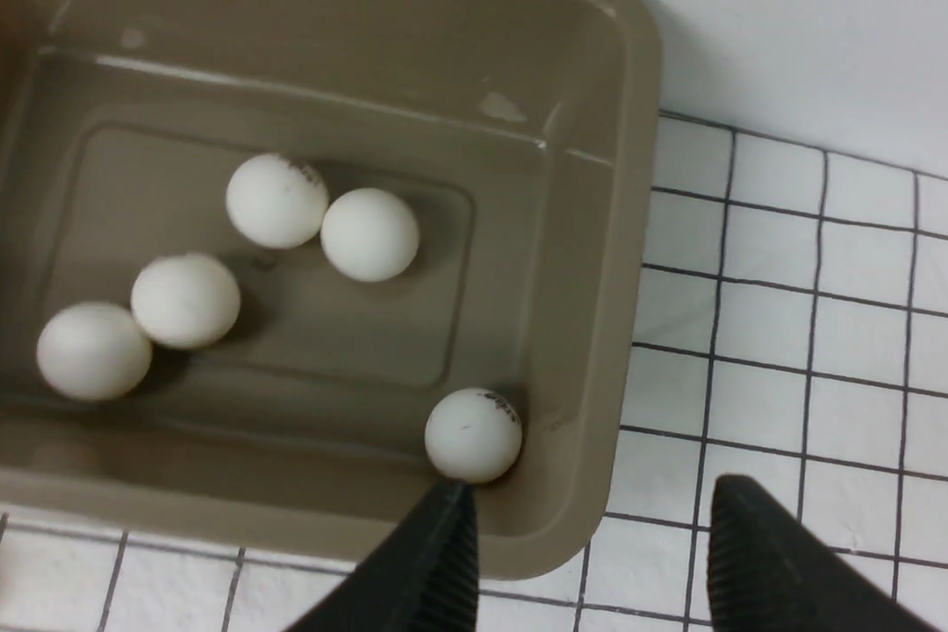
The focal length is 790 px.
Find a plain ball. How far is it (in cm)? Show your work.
Pixel: (92, 343)
Endpoints: (62, 311), (121, 395)
Size in the image = sqrt((121 - 62)^2 + (395 - 311)^2) = 103 px
True size ≈ 3.9 cm
Depth = focal length * true size / size in the image = 790 * 3.9 / 103 = 29.9 cm
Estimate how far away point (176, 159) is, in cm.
35.7
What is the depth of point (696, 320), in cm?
37.8
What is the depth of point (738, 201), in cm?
39.3
